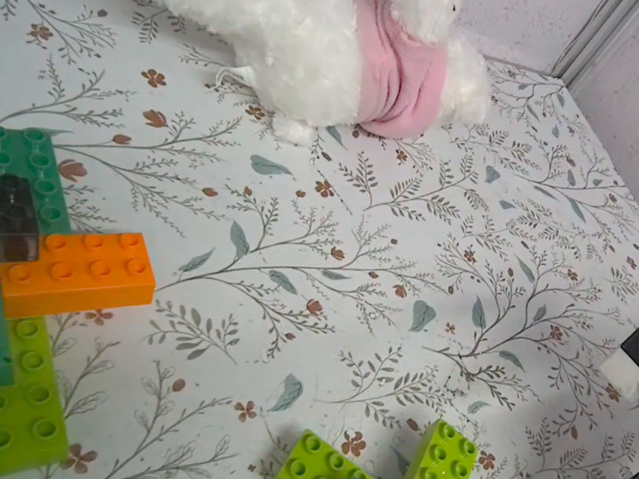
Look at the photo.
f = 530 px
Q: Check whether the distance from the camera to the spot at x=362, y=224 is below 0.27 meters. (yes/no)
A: No.
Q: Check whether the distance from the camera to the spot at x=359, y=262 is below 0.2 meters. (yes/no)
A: No.
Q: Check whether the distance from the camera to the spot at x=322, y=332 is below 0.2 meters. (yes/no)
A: No.
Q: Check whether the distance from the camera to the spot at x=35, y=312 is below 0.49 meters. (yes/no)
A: Yes.
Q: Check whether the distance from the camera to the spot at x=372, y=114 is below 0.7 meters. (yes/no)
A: Yes.
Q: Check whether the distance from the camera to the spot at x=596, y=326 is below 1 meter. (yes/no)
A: Yes.
